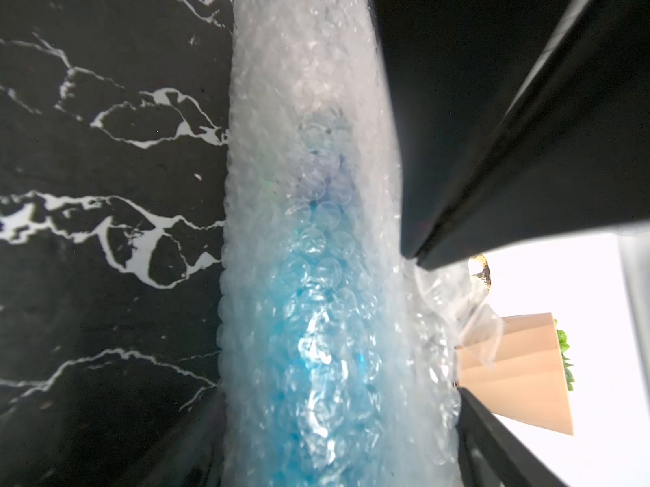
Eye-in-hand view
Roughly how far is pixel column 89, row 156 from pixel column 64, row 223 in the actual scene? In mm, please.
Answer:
Around 21 millimeters, point to point.
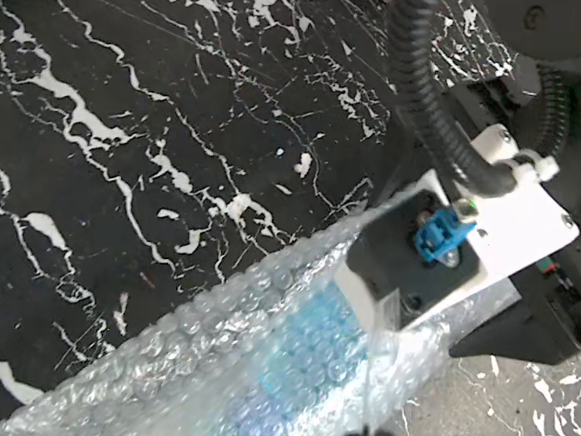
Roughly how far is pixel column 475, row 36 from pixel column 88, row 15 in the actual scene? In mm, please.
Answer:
Around 256 millimeters, point to point.
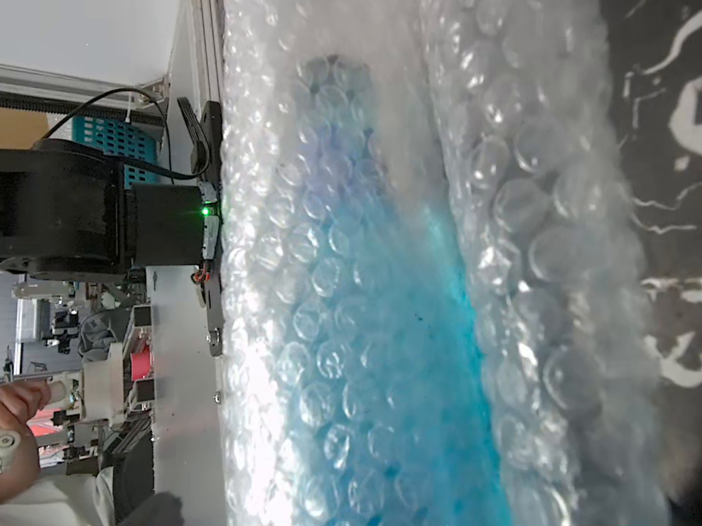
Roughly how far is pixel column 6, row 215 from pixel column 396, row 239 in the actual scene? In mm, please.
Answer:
Around 307 millimeters, point to point.
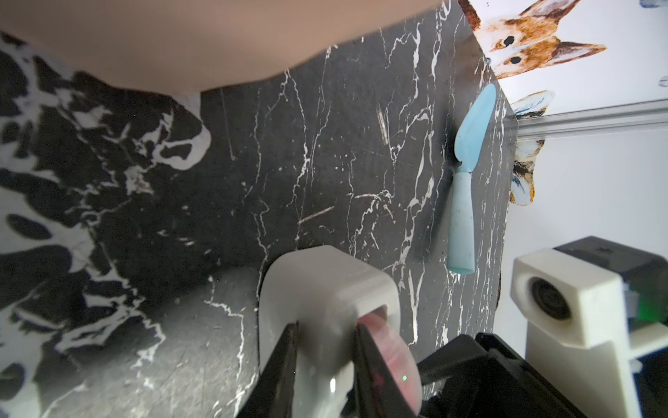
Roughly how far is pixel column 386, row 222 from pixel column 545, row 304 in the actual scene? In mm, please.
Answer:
Around 95 millimeters, point to point.
